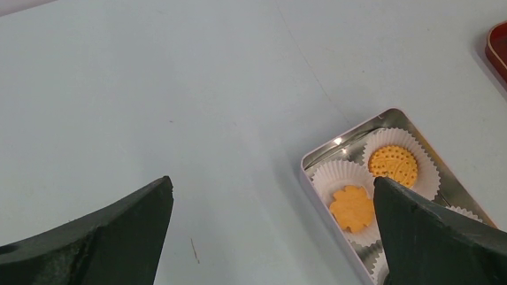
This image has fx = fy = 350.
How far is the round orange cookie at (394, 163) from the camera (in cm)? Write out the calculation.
Physical span ≈ 4.6 cm
Opposite edges: (371, 155), (416, 171)
Apparent span = sqrt((416 - 371)^2 + (171 - 155)^2) = 48 px
Distance = focal length * physical span / apparent span = 350 * 4.6 / 48 = 33.5 cm
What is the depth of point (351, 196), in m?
0.327
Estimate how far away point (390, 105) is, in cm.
38.2
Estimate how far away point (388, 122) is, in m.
0.338
